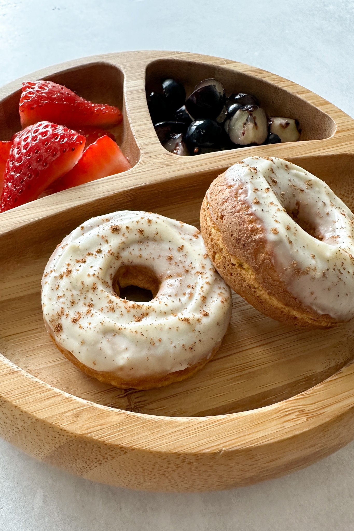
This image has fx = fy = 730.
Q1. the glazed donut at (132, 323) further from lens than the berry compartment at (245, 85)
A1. No.

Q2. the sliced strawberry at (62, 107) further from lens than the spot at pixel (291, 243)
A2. Yes.

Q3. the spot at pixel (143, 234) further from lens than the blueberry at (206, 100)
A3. No.

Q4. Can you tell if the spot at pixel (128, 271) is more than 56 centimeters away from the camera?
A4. No.

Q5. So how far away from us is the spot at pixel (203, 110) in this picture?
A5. Depth: 30.1 centimeters.

